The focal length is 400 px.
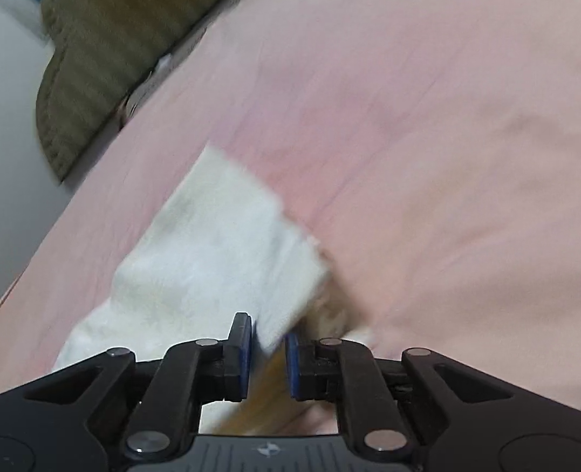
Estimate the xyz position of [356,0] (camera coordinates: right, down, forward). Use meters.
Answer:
(0.055, -0.189, 0.281)

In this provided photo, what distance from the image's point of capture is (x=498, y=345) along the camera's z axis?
0.335 ft

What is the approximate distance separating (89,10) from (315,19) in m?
1.17

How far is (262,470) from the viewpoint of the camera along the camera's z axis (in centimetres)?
5.3

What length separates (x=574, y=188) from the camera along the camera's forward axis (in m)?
0.10

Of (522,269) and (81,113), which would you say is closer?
(522,269)

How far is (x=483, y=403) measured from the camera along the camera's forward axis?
6.6 cm

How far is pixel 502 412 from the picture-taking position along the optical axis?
6.3 cm

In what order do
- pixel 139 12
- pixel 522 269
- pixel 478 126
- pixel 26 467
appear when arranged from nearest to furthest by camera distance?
pixel 26 467
pixel 522 269
pixel 478 126
pixel 139 12

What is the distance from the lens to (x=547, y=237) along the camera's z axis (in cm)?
10.5

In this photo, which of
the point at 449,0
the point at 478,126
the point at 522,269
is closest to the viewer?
the point at 522,269

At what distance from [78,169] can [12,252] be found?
1.560 ft

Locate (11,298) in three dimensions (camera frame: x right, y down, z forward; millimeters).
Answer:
(-554, 126, 652)

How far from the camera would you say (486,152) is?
0.13 meters

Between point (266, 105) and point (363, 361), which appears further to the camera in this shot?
point (266, 105)

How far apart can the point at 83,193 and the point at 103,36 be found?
82.2 cm

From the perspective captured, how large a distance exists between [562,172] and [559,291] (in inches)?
1.61

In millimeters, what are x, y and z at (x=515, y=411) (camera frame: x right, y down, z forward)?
(44, 33, 63)

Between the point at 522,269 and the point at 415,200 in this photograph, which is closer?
the point at 522,269

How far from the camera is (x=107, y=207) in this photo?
0.45m

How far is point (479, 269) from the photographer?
11.7cm

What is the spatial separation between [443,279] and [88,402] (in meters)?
0.11

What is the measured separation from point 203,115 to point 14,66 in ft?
4.06
